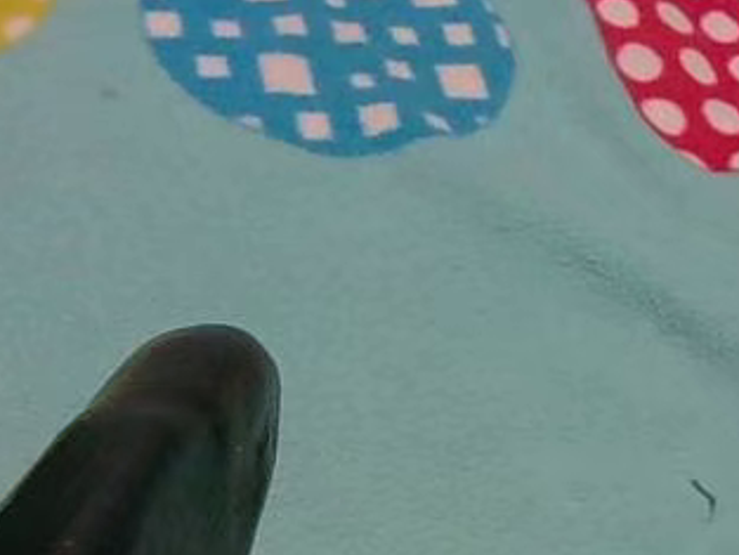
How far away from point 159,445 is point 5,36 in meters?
0.266

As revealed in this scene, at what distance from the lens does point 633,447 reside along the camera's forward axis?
10.11 inches

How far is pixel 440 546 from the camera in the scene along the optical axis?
0.752 feet

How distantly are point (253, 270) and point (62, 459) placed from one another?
199 mm

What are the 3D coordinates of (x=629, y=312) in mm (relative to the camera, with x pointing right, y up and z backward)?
(80, -11, -289)

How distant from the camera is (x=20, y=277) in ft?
0.847

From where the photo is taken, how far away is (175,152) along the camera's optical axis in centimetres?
29.5

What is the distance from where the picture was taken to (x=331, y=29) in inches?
13.64

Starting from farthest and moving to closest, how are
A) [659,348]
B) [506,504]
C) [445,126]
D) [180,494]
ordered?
[445,126], [659,348], [506,504], [180,494]

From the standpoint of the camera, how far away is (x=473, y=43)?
14.14 inches

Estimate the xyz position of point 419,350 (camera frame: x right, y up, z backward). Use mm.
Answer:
(14, -20, -266)

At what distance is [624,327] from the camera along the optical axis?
0.932 ft

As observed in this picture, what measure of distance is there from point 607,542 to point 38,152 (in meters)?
0.189

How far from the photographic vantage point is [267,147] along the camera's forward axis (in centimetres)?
30.4

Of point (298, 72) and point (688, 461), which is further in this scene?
point (298, 72)

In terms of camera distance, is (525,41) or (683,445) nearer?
(683,445)

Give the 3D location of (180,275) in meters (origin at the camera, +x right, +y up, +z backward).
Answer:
(-0.049, 0.000, -0.267)

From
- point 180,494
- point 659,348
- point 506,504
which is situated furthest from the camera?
point 659,348

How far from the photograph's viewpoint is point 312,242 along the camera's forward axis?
28.3 cm

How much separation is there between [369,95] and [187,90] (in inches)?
2.28

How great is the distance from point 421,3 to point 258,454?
0.297m

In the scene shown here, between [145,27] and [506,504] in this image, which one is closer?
[506,504]

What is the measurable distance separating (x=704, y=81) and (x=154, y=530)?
35.6cm
